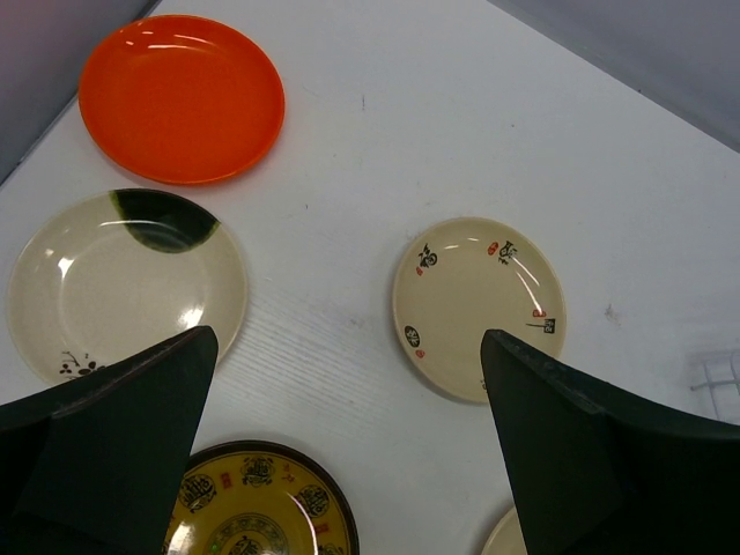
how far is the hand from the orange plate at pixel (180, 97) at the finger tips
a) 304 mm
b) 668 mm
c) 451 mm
a
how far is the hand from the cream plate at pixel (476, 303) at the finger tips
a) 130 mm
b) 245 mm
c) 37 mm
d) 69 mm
b
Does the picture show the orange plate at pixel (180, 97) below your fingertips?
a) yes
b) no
b
